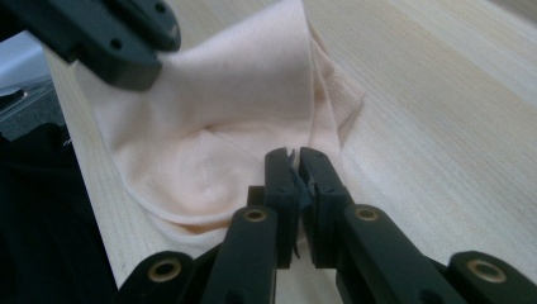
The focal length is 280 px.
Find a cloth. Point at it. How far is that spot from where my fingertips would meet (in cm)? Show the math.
Where the fingertips would meet: pixel (289, 168), depth ≈ 11.2 cm
Cloth: pixel (251, 95), depth ≈ 9.0 cm
Forward = object depth − fingertip depth = 9.0 − 11.2 = -2.2 cm
Right of the fingertips ≈ -1.4 cm
Down from the fingertips ≈ -2.5 cm
Straight-line distance = √(forward² + right² + down²) = √((-2.2)² + (-1.4)² + (-2.5)²) = 3.6 cm
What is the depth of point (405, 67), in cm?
13.6
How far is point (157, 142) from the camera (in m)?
0.103
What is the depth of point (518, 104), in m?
0.119
